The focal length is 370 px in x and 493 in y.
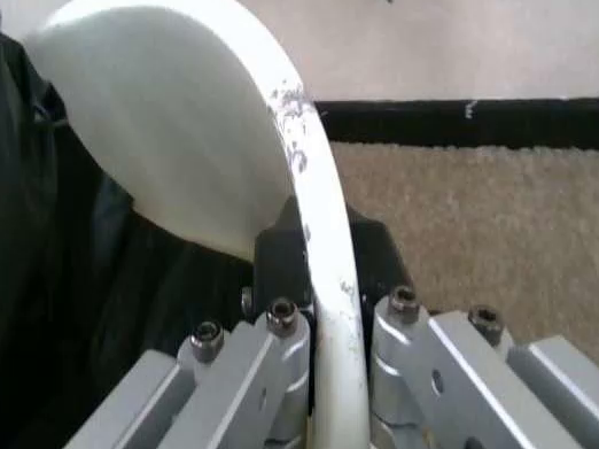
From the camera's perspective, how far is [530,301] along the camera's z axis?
1.174 ft

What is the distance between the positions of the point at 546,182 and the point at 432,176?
0.356 feet

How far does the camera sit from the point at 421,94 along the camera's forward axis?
408 mm

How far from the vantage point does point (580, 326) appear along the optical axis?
1.114 ft

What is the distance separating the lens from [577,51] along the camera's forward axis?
329mm

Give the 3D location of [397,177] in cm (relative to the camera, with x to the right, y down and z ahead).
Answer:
(11.5, -4.2, 44.7)

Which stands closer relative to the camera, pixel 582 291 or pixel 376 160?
pixel 582 291

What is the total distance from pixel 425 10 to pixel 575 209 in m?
0.21

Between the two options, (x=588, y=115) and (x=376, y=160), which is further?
(x=376, y=160)

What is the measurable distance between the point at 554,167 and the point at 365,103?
19.8 cm

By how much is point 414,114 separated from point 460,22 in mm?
97

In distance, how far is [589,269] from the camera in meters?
0.35

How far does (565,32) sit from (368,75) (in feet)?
0.56

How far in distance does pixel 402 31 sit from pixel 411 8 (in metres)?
0.02

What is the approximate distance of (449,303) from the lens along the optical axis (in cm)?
37.8

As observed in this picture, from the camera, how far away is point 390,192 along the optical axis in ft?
1.46

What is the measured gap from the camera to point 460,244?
0.40 meters

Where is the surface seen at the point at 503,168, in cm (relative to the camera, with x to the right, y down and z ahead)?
(21.7, -4.5, 41.2)

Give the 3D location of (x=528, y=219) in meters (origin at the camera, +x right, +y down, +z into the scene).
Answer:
(0.227, -0.004, 0.385)

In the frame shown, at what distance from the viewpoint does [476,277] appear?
380 mm
